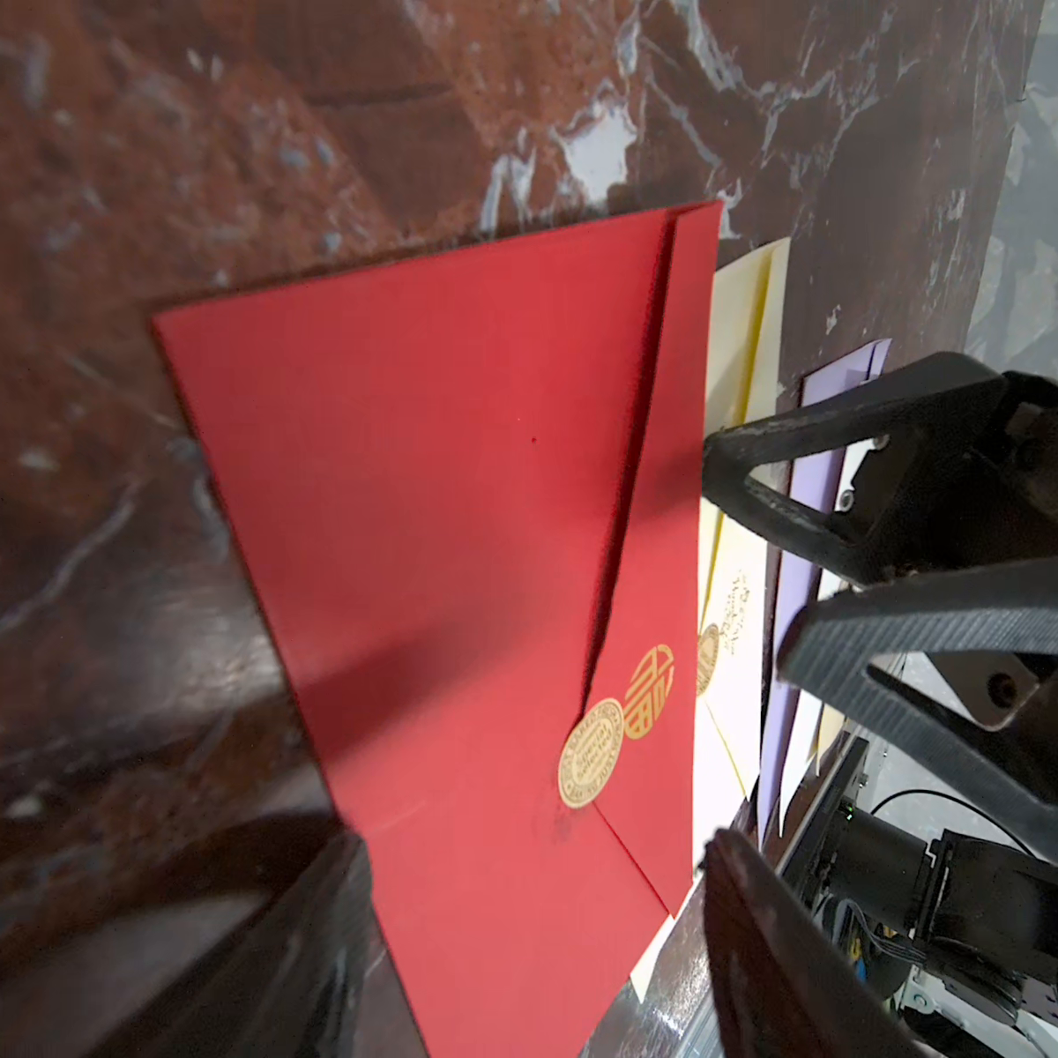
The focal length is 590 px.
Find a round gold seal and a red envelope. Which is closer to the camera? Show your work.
Round gold seal: at (712, 633), depth ≈ 19.7 cm
Red envelope: at (448, 416), depth ≈ 9.2 cm
Comparison: 9.2 < 19.7
Answer: red envelope
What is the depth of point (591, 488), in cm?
12.4
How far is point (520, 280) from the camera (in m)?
0.10
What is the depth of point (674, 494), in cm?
14.8
